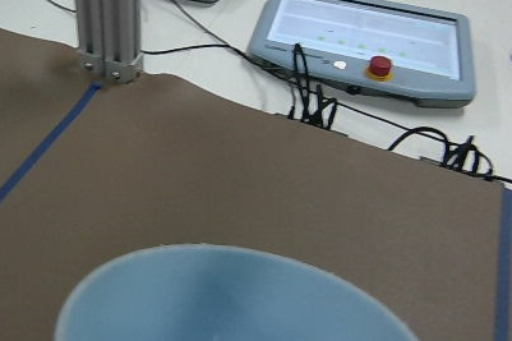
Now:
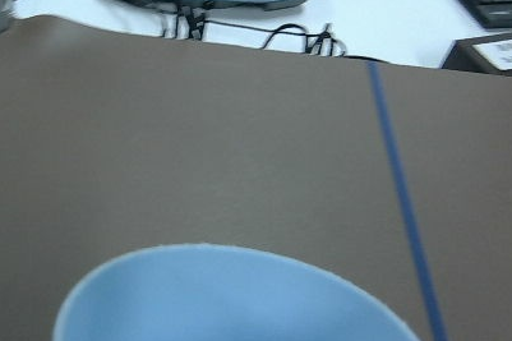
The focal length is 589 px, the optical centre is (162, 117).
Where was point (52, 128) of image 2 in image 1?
[141, 181]
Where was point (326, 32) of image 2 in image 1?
[470, 144]
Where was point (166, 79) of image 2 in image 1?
[266, 158]
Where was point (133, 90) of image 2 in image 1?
[230, 161]
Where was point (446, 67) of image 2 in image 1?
out of view
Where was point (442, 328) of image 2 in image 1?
out of view
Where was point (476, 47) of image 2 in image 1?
out of view
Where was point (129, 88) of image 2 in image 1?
[226, 159]
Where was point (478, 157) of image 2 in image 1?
out of view
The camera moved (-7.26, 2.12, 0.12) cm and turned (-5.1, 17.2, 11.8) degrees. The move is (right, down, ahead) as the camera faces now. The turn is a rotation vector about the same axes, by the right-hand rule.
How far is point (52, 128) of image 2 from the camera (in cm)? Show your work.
Same point in image 1: (141, 181)
Lens distortion: small
Without the rotation = (141, 181) rotated by (5.1, -17.2, -11.8) degrees = (-33, 152)
Disparity in x = -33 − 52 = -85 px
Pixels from centre = -33 − 162 = -195 px
Depth = (focal length × move right − pixels from centre × move ahead) / disparity = (589 × (-7.26) − (-195) × 0.12) / (-85) = (-4276.14 − (-23.4)) / (-85) = -4252.74 / (-85) = 50.0 cm
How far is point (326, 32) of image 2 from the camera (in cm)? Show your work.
Same point in image 1: (470, 144)
Lens distortion: small
Without the rotation = (470, 144) rotated by (5.1, -17.2, -11.8) degrees = (266, 51)
Disparity in x = 266 − 326 = -60 px
Pixels from centre = 266 − 162 = 104 px
Depth = (focal length × move right − pixels from centre × move ahead) / disparity = (589 × (-7.26) − 104 × 0.12) / (-60) = (-4276.14 − 12.48) / (-60) = -4288.62 / (-60) = 71.5 cm
